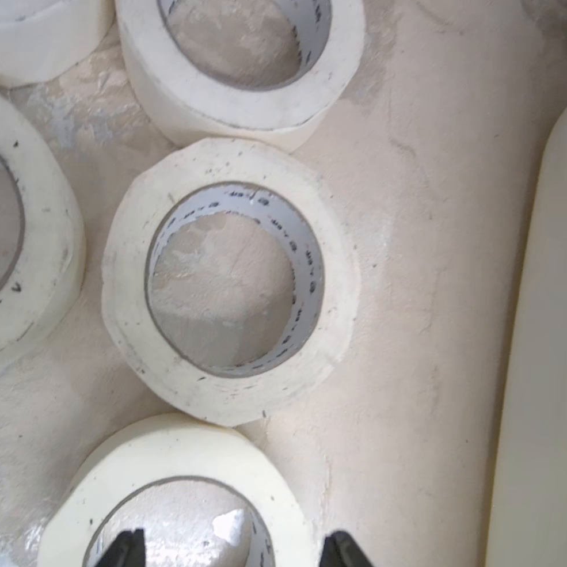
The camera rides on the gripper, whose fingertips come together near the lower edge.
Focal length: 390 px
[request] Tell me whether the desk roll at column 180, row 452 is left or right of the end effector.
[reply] Going by the photo, left.
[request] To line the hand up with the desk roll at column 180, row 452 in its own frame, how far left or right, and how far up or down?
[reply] Move 24 mm to the left and 26 mm down.
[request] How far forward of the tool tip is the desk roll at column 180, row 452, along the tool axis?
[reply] About 61 mm along the axis.
